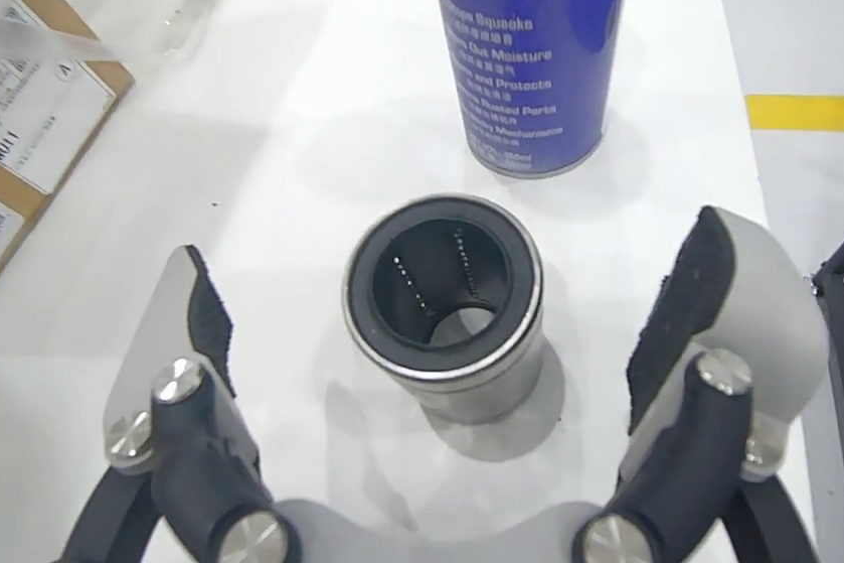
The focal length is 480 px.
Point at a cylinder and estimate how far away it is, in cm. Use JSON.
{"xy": [444, 286], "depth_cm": 16.2}
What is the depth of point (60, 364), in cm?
20.8
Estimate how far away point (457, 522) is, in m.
0.154
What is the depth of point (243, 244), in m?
0.224
